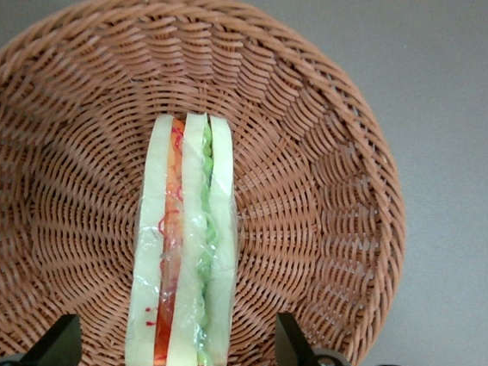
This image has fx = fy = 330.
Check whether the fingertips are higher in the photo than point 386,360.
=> yes
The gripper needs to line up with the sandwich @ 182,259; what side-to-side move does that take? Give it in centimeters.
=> 0.7 to the left
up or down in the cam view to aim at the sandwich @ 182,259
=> up
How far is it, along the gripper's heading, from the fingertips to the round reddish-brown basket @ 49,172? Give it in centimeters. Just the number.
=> 8.9
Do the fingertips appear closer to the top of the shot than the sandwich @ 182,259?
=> no
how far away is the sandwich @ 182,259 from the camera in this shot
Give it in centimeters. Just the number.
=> 15.4
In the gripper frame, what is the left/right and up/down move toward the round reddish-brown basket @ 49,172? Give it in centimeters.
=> 11.3 to the left, then 6.6 up
